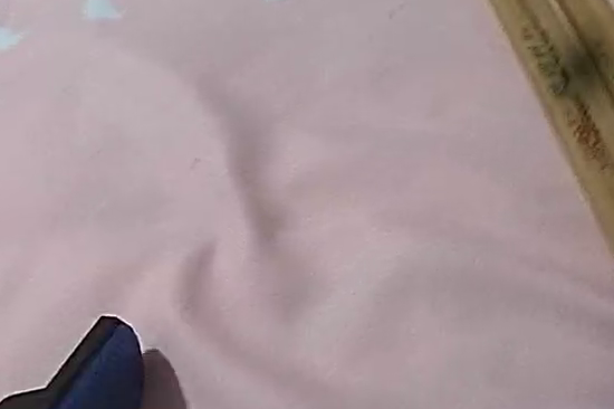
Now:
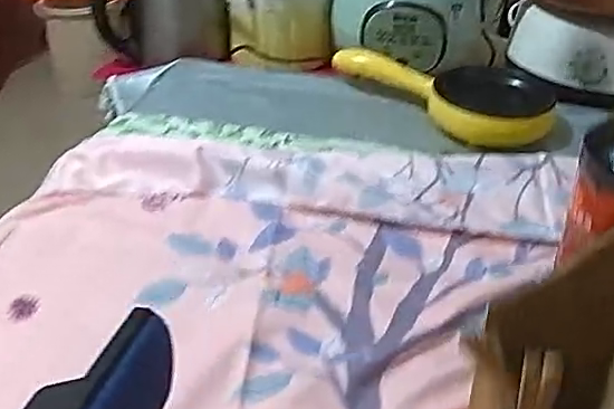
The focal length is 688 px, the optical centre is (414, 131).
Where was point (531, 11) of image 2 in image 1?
out of view
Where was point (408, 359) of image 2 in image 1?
out of view
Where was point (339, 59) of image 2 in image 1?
out of view
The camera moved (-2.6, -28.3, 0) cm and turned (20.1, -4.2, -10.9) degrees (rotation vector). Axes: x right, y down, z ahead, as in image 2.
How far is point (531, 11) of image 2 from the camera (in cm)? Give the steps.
Match in image 1: out of view, so can't triangulate
Depth ~ 95.8 cm
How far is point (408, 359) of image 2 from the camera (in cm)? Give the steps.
Match in image 1: out of view, so can't triangulate
Depth ~ 46.9 cm
